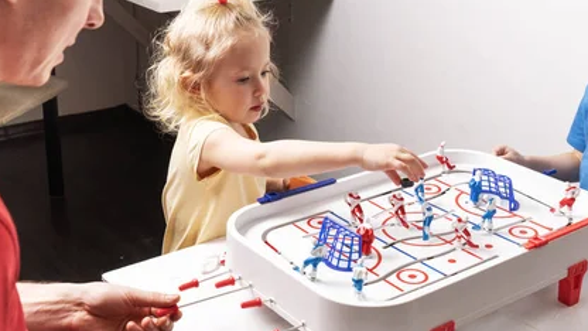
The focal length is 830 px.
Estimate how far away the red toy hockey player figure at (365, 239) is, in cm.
107.7
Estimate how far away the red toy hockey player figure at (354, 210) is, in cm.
118.5
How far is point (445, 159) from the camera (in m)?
1.377
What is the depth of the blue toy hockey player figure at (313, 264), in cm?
103.2
